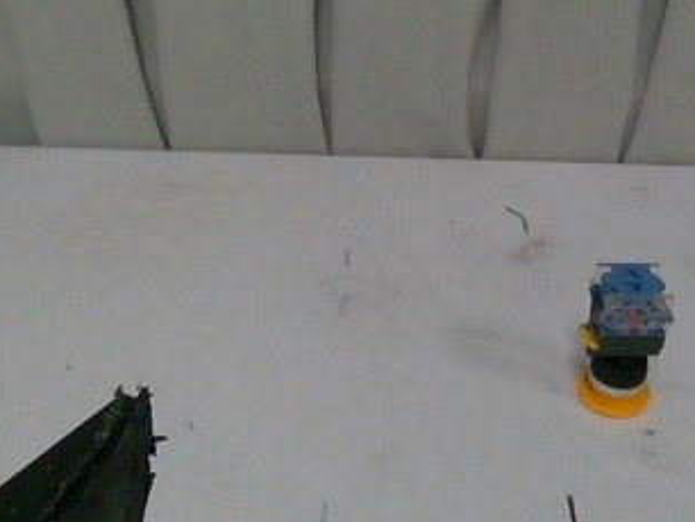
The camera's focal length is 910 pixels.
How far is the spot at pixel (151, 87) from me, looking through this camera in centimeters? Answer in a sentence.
The image puts the spot at pixel (151, 87) at a depth of 67.4cm.
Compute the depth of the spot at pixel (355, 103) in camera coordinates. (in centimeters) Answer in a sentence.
From the look of it, the spot at pixel (355, 103) is 66.5cm from the camera.
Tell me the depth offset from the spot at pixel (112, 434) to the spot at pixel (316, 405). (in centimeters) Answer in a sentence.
Relative to the camera, the spot at pixel (316, 405) is deeper than the spot at pixel (112, 434) by 38.4cm.
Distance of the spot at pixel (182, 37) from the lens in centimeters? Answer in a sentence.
Looking through the camera, the spot at pixel (182, 37) is about 63.4cm away.
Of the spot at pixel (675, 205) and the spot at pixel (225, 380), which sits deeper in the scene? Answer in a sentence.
For the spot at pixel (675, 205) versus the spot at pixel (225, 380), the deeper object is the spot at pixel (675, 205).
